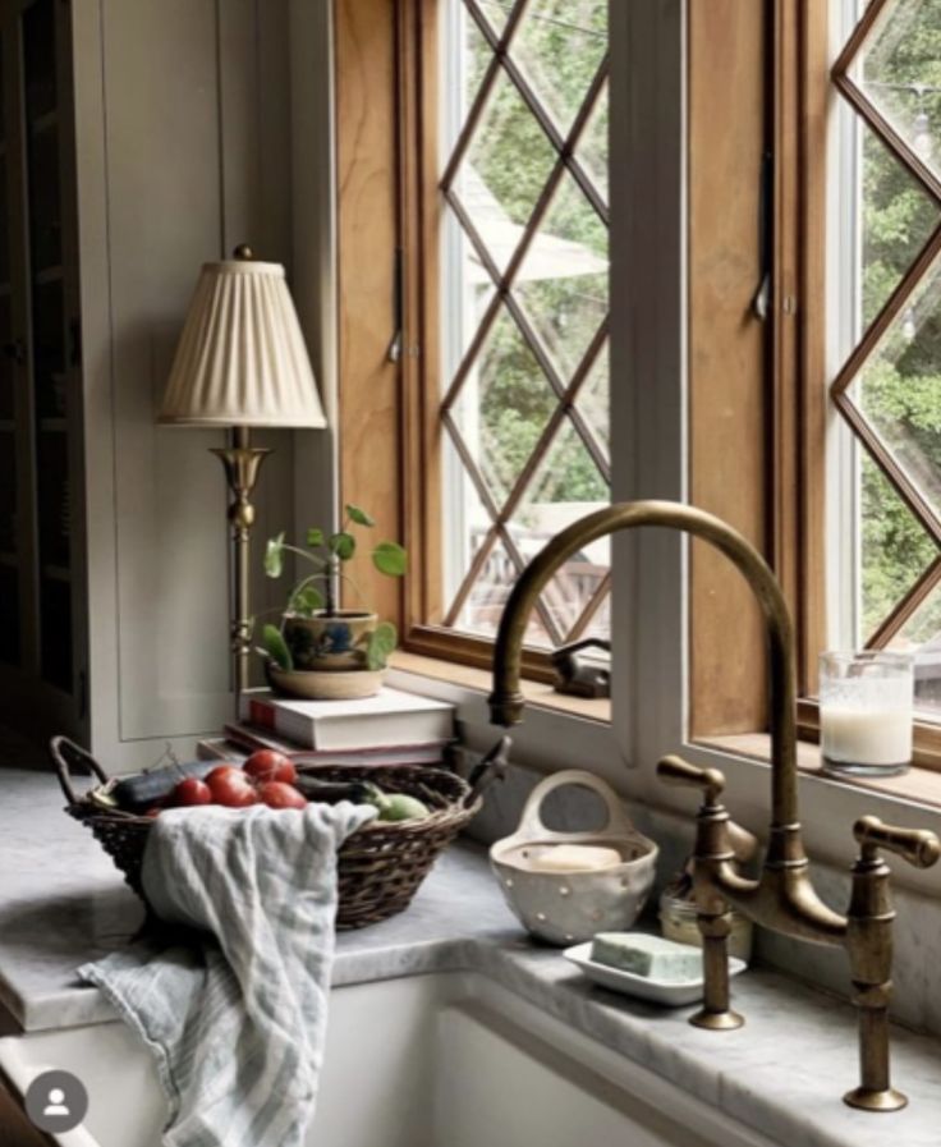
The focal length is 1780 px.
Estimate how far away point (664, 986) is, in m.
1.563
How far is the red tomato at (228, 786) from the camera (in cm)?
185.3
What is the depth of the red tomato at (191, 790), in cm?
184.6
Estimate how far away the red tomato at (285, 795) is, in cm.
184.7
